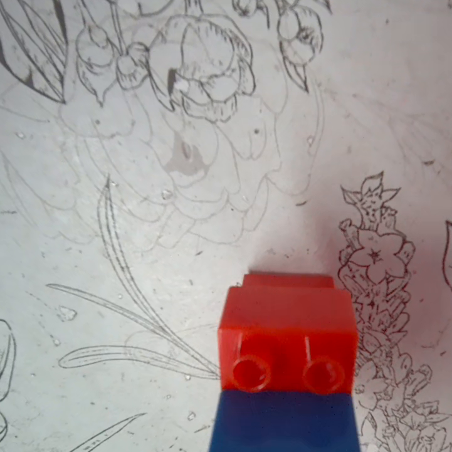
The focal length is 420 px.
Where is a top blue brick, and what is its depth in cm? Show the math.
Location: (297, 427)
Opposite edges: (215, 424), (356, 428)
Apparent span = √((356 − 215)² + (428 − 424)²) = 141 px
Real span ≈ 3.1 cm
Depth = focal length × real span / apparent span = 420 × 3.1 / 141 = 9.2 cm
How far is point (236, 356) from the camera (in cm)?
9.8
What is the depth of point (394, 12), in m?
0.12
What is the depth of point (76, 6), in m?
0.12
